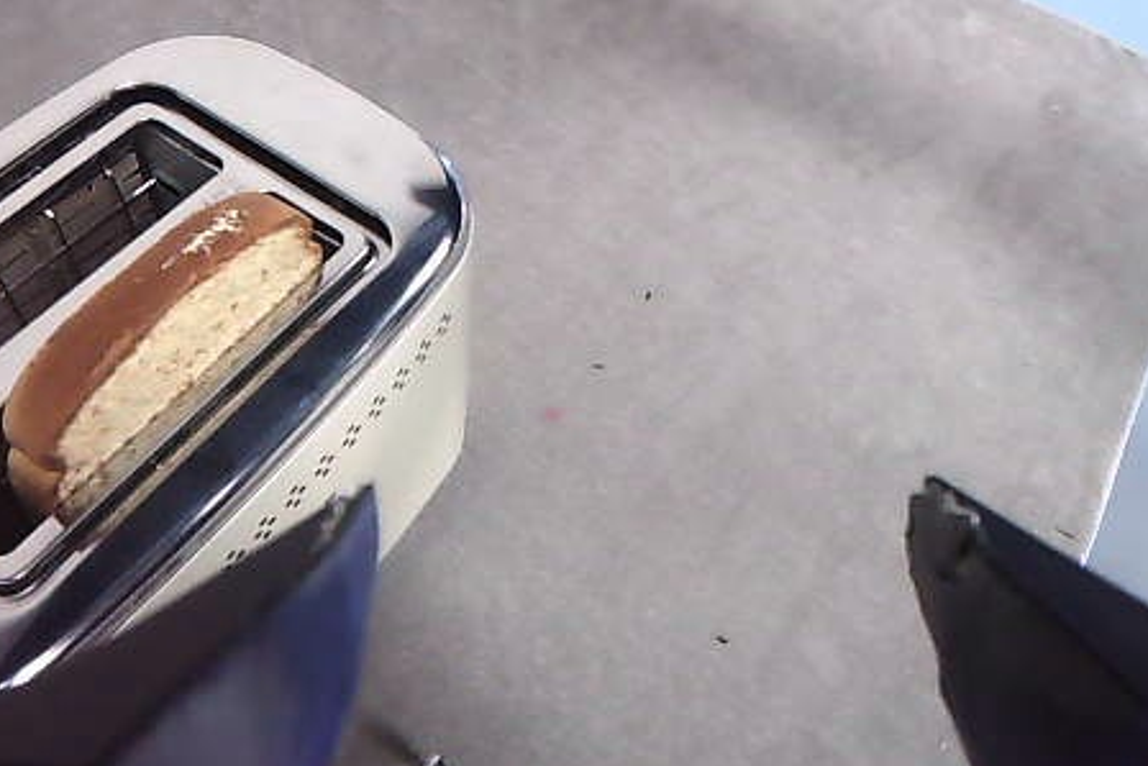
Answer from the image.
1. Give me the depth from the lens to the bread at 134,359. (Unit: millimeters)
311 millimeters
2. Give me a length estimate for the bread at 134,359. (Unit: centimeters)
10.7 centimeters
